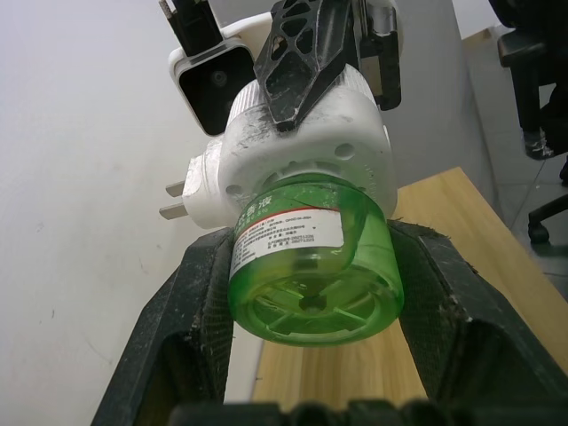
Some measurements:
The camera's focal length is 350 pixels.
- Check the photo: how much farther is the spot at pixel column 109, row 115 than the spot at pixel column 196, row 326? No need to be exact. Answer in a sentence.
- The camera's distance to the spot at pixel column 109, row 115 is greater than its distance to the spot at pixel column 196, row 326 by 310 millimeters.
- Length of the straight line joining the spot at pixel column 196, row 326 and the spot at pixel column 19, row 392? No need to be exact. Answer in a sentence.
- Taking depth into account, the spot at pixel column 196, row 326 and the spot at pixel column 19, row 392 are 231 millimeters apart.
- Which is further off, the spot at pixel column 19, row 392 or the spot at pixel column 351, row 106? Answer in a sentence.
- From the camera's viewpoint, the farther of the spot at pixel column 19, row 392 and the spot at pixel column 351, row 106 is the spot at pixel column 19, row 392.
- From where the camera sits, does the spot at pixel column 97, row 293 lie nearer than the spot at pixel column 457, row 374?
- no
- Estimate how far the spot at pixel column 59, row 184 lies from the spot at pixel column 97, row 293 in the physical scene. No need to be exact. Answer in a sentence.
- The spot at pixel column 59, row 184 lies at a distance from the spot at pixel column 97, row 293 of about 96 millimeters.
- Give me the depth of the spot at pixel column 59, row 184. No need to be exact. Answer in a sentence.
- The depth of the spot at pixel column 59, row 184 is 288 millimeters.
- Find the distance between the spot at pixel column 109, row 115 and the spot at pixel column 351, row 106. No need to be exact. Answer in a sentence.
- The distance separating the spot at pixel column 109, row 115 and the spot at pixel column 351, row 106 is roughly 355 millimeters.
